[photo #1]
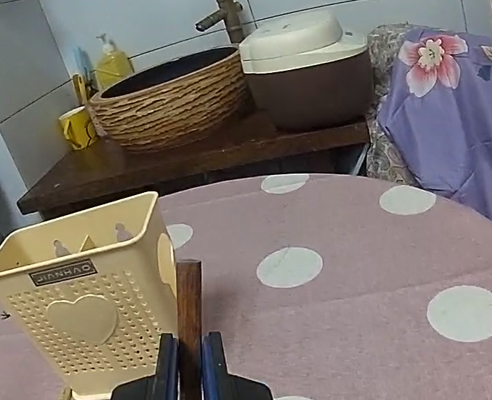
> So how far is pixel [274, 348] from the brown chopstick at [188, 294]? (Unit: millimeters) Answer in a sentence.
Going straight from pixel [274, 348] to the brown chopstick at [188, 294] covers 271 mm.
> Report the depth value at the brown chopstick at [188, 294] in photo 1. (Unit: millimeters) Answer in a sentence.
The camera sees the brown chopstick at [188, 294] in photo 1 at a depth of 118 mm.
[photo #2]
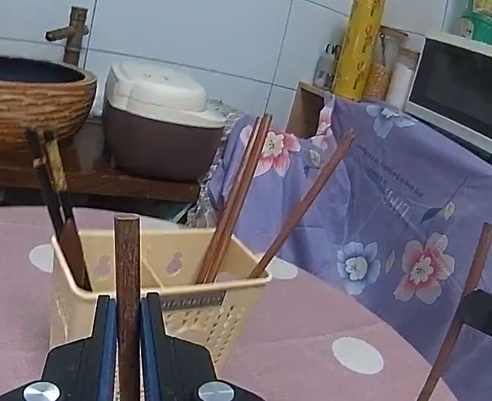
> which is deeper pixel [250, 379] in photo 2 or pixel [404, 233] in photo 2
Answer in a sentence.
Of pixel [250, 379] in photo 2 and pixel [404, 233] in photo 2, the one with the larger depth is pixel [404, 233] in photo 2.
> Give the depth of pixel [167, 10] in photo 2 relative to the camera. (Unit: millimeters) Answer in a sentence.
Pixel [167, 10] in photo 2 lies at roughly 1163 mm from the camera.
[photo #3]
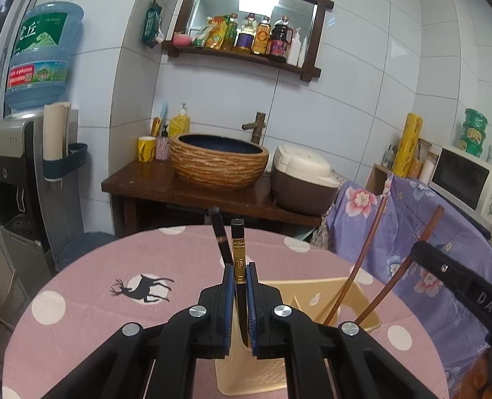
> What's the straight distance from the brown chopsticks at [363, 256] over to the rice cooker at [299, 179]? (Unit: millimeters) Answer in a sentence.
A string stretched from the brown chopsticks at [363, 256] to the rice cooker at [299, 179] would measure 457 mm.
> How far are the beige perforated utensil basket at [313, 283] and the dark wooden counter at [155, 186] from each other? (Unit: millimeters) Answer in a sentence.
The vector from the beige perforated utensil basket at [313, 283] to the dark wooden counter at [155, 186] has a length of 630 mm.
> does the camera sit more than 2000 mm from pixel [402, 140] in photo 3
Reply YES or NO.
NO
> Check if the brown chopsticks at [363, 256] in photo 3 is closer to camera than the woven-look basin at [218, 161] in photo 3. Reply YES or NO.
YES
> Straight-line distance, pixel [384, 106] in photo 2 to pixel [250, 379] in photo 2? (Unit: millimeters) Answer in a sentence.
Between pixel [384, 106] in photo 2 and pixel [250, 379] in photo 2, the distance is 940 mm.
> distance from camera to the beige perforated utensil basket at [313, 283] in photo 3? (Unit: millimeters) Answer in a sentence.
The estimated depth of the beige perforated utensil basket at [313, 283] in photo 3 from the camera is 201 mm.
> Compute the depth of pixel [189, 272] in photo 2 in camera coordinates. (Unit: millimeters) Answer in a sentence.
Relative to the camera, pixel [189, 272] in photo 2 sits at a depth of 351 mm.
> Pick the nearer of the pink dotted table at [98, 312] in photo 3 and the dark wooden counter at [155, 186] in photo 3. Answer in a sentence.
For the pink dotted table at [98, 312] in photo 3 versus the dark wooden counter at [155, 186] in photo 3, closer to the camera is the pink dotted table.
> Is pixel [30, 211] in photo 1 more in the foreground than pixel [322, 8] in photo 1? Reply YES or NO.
YES
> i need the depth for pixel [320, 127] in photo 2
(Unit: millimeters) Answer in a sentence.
Pixel [320, 127] in photo 2 lies at roughly 1261 mm from the camera.
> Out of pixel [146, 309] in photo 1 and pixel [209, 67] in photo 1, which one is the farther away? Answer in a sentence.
Of pixel [146, 309] in photo 1 and pixel [209, 67] in photo 1, the camera is farther from pixel [209, 67] in photo 1.
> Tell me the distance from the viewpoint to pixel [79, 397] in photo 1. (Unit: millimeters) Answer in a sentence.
The picture puts pixel [79, 397] in photo 1 at a depth of 354 mm.
